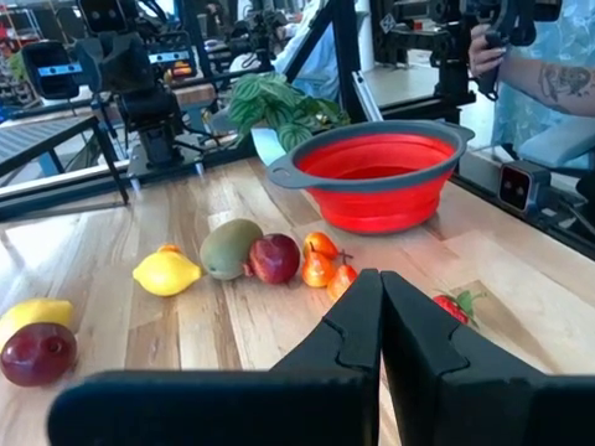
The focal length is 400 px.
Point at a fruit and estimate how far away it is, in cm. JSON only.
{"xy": [40, 351], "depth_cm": 30.3}
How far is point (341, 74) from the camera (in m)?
0.746
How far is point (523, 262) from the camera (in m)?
0.374
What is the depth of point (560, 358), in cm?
27.4
